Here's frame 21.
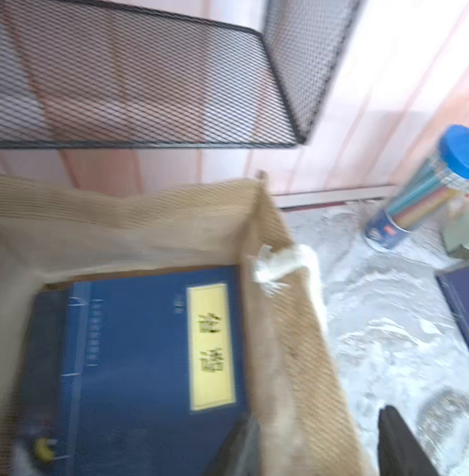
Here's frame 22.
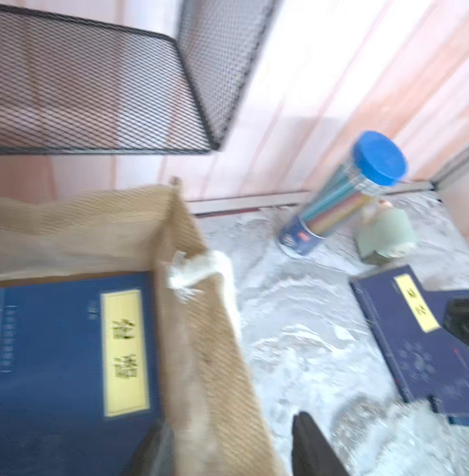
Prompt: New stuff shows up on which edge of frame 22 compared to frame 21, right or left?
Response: right

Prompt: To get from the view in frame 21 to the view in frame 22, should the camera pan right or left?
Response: right

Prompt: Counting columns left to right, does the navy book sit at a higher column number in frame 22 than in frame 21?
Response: no

